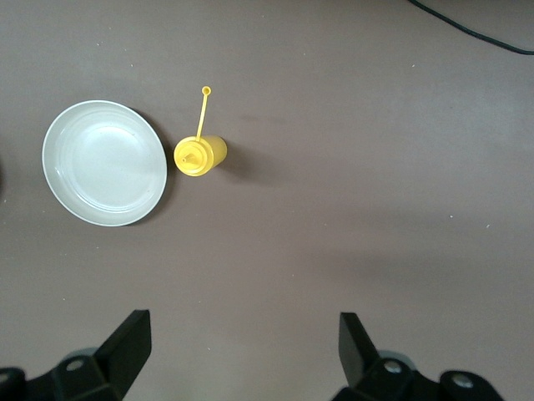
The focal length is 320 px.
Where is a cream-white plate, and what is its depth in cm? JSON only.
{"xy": [104, 163], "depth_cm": 52.1}
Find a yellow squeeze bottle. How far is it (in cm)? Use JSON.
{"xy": [197, 154], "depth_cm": 37.2}
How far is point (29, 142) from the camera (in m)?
0.52
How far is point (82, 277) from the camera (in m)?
0.57
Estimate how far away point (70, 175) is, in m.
0.52
